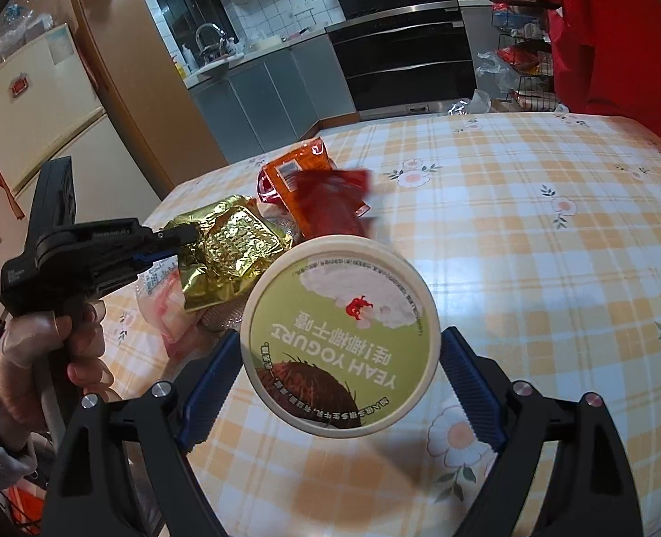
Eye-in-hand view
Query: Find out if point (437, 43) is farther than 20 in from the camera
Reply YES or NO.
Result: YES
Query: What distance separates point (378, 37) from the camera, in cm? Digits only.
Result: 135.7
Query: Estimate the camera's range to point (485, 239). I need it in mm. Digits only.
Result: 216
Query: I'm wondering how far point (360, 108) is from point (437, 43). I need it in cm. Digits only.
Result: 78.5
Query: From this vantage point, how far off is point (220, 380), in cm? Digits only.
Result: 9.1
